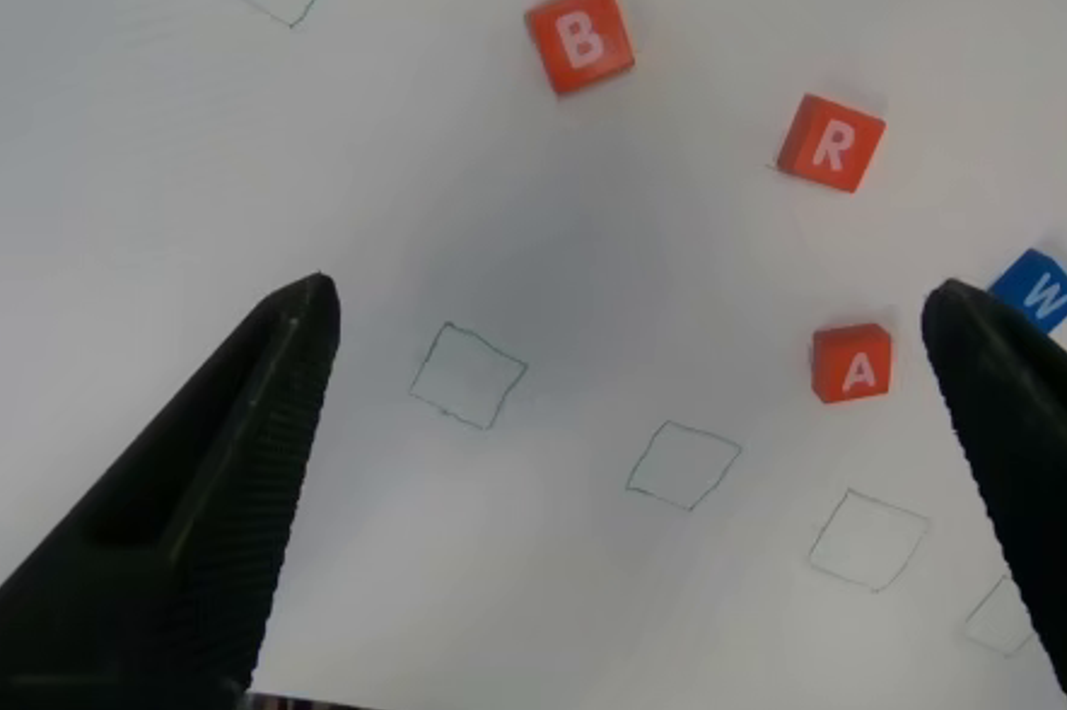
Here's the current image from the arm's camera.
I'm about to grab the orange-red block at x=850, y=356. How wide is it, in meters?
I'd say 0.033m.
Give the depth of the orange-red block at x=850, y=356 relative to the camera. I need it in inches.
That's 13.0in.
